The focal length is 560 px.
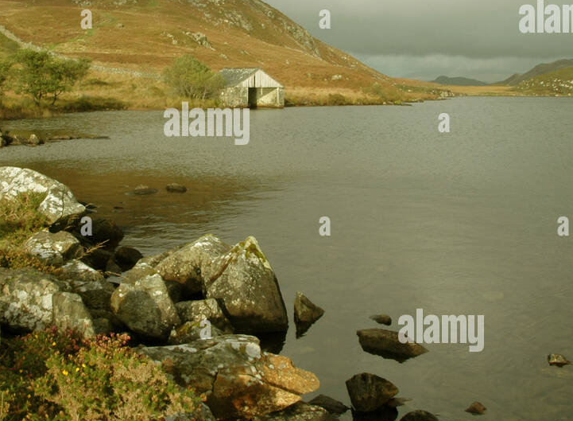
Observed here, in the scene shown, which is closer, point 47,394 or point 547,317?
point 47,394

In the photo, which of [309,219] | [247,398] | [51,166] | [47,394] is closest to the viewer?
[47,394]

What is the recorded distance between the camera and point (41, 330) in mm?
7801

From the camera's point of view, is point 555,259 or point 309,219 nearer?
point 555,259

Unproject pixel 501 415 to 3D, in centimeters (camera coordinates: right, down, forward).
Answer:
(340, 327, 999)

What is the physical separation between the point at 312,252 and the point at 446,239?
5.03 meters

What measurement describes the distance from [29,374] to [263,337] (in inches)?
242

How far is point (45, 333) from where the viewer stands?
292 inches

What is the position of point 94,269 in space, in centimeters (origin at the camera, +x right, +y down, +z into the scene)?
(-471, 145, 1336)

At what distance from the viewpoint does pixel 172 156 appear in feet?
118

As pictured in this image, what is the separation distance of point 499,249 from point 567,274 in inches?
94.3

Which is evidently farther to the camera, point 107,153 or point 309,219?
point 107,153

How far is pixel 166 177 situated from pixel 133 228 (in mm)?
9828

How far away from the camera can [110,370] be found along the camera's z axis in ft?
20.9

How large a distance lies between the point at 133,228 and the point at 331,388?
1114cm

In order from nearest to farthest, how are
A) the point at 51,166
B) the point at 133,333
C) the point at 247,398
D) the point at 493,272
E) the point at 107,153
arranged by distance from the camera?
1. the point at 247,398
2. the point at 133,333
3. the point at 493,272
4. the point at 51,166
5. the point at 107,153

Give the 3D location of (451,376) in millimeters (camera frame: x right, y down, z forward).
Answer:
(2949, 3000, 11160)

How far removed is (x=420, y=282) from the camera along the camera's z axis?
51.9ft

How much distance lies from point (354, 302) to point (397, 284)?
1885mm

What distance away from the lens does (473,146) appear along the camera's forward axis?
4723 centimetres

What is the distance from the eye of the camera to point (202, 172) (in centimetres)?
3078

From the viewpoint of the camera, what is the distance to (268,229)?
65.5ft

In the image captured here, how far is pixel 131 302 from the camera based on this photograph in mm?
10368
